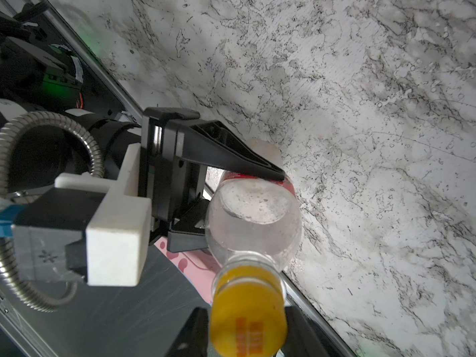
1. Give me the fingertip distance to the orange-yellow cap. Answer in m. Leave out the unit.
0.020
